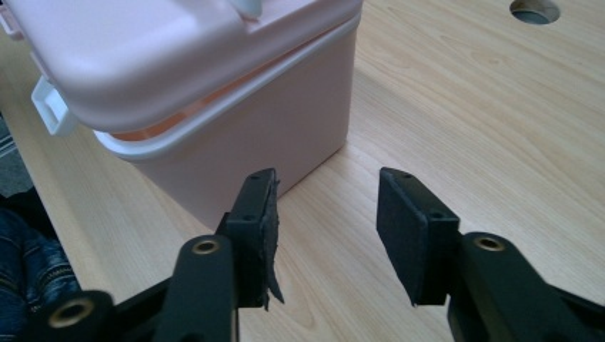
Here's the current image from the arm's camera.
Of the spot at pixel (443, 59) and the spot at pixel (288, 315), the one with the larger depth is the spot at pixel (443, 59).
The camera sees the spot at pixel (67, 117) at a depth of 18.2 centimetres.
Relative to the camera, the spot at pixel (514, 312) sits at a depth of 5.0 centimetres.
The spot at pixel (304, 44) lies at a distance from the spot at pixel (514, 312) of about 14.2 centimetres.
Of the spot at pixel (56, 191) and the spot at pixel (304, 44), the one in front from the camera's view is the spot at pixel (304, 44).
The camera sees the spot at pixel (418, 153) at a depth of 27.1 centimetres.
